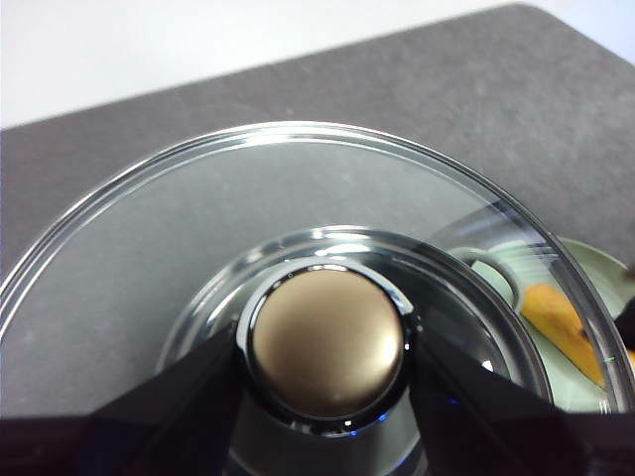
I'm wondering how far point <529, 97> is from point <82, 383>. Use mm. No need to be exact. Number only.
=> 739
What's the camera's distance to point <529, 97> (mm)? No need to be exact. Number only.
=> 741
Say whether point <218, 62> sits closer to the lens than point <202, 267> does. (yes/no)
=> No
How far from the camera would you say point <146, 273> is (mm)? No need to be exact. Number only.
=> 479
